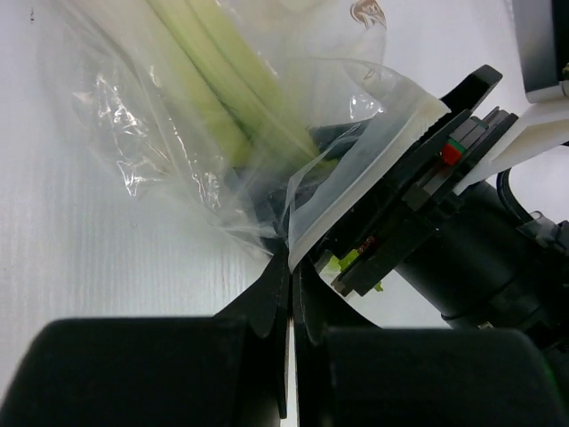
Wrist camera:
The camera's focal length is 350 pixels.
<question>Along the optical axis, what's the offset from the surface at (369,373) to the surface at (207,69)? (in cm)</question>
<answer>17.4</answer>
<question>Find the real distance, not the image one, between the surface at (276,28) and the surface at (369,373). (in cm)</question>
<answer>24.9</answer>
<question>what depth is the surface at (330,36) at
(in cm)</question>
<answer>25.5</answer>
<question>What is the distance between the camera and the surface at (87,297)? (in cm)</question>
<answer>19.4</answer>
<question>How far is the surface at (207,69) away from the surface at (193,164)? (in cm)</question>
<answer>5.6</answer>
